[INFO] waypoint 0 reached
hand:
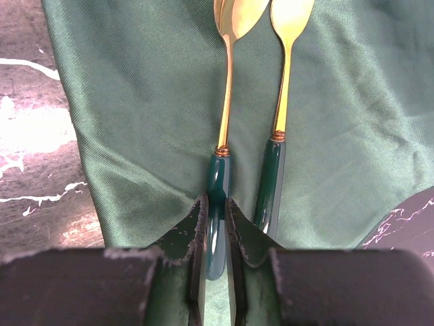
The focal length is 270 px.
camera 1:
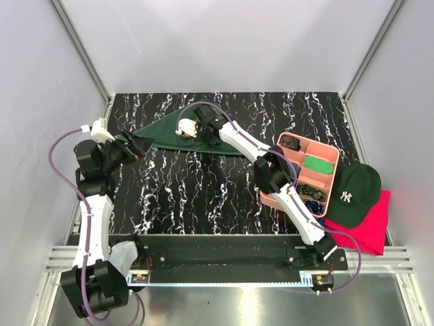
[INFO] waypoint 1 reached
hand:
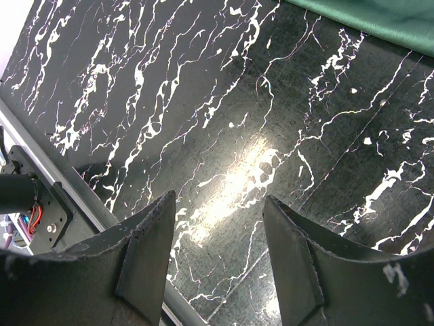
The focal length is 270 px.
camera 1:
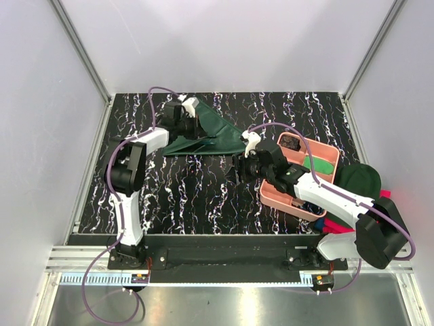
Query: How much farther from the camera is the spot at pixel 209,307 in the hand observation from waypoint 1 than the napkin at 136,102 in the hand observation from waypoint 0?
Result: 6.9 inches
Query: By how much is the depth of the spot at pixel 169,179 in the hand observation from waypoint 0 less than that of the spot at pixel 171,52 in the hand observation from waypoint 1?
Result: 7.8 inches
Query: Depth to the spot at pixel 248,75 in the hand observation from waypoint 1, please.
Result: Around 11.5 inches
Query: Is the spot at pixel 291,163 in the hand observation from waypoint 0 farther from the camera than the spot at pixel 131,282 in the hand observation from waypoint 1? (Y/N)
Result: Y
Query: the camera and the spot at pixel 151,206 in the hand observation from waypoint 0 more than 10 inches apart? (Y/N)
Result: N
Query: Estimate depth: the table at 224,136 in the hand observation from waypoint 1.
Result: Around 11.9 inches
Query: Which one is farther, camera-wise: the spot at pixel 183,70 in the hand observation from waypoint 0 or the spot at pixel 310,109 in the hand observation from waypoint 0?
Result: The spot at pixel 310,109 in the hand observation from waypoint 0
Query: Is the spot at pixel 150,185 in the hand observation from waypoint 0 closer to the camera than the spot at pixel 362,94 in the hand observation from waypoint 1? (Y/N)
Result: Y
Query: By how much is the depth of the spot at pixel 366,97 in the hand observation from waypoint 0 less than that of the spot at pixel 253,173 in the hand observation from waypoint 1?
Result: 4.5 inches
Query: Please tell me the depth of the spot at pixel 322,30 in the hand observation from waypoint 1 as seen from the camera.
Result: Around 10.3 inches
